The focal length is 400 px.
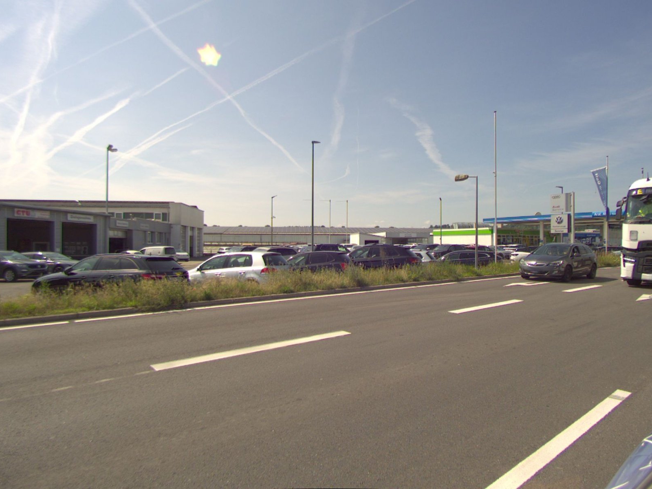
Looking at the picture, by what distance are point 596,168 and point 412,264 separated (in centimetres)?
2497

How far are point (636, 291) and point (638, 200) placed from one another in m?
4.42

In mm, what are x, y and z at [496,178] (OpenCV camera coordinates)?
(8550, -3179, 20167)

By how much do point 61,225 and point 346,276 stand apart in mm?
33059

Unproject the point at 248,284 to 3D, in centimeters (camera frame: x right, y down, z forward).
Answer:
(-190, 94, 1001)

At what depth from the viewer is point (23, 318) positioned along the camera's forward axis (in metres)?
6.78

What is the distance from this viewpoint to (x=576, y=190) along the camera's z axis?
85.4ft

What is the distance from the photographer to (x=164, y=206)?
55455 millimetres

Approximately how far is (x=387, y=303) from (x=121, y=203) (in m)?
54.6

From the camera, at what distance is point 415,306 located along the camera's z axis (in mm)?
9063

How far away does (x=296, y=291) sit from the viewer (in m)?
10.4

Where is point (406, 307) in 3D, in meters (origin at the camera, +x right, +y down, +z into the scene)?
(1.77, 1.33, 8.92)

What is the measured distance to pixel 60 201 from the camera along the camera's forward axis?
5434cm

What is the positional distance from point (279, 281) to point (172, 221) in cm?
4783

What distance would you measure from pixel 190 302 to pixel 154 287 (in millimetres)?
978

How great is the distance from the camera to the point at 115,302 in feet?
26.2

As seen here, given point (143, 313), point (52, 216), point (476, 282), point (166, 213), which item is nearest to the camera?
point (143, 313)

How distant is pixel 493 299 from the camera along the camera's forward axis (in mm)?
10282

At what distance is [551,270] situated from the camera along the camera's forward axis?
15.3 m

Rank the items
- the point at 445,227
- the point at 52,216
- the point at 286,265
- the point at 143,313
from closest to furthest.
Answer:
1. the point at 143,313
2. the point at 286,265
3. the point at 52,216
4. the point at 445,227

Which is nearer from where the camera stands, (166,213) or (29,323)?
(29,323)

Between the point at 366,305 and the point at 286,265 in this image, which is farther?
the point at 286,265

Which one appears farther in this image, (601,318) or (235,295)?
(235,295)
